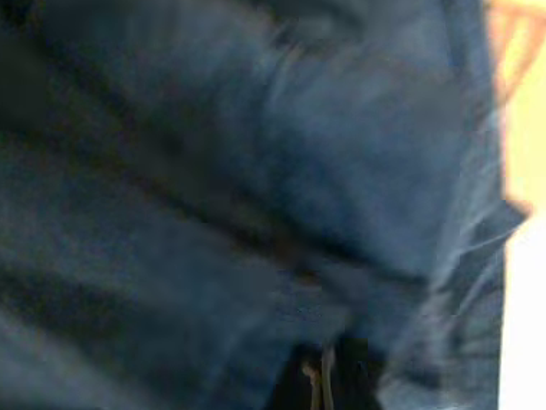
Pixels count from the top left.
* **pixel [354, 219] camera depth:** 0.15 m.
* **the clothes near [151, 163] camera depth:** 0.17 m.
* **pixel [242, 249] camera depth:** 0.16 m.
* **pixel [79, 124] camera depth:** 0.17 m.
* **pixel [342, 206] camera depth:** 0.15 m.
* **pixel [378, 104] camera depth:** 0.15 m.
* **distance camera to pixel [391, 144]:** 0.15 m.
